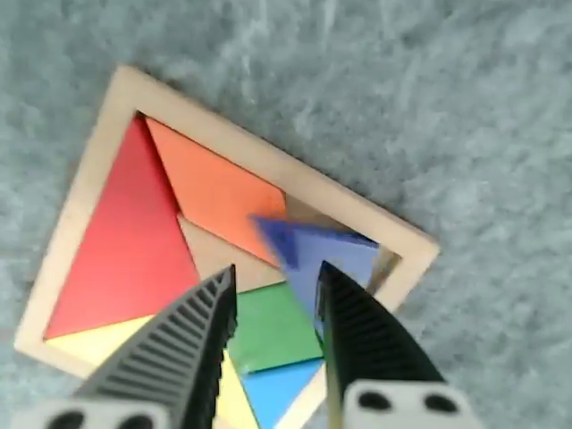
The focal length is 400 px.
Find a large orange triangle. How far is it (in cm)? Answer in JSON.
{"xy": [219, 191], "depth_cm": 13.5}
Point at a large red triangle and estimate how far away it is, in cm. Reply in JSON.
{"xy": [126, 242], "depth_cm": 14.3}
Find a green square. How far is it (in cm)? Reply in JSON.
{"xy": [273, 326], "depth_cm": 15.4}
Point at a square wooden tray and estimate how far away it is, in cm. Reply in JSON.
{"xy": [117, 89], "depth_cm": 12.4}
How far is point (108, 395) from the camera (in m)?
0.075
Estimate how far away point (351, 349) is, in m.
0.090
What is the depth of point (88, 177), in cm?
13.4
